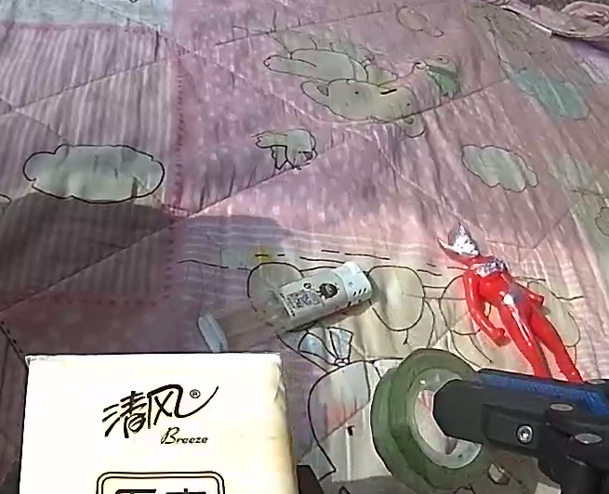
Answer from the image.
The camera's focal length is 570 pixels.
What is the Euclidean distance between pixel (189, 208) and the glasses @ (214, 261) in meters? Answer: No glasses in view, so I can't say.
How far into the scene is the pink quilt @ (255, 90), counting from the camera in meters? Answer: Its depth is about 0.342 m.
